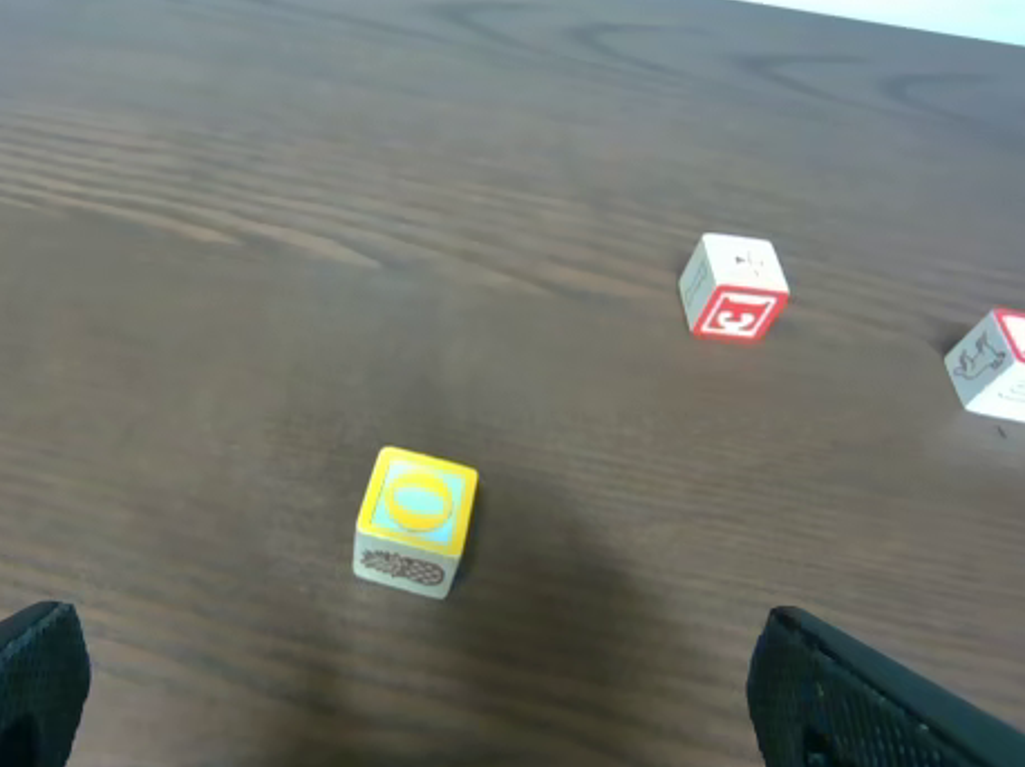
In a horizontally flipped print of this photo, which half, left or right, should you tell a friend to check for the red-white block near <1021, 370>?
Left
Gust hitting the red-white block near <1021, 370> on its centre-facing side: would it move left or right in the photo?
Right
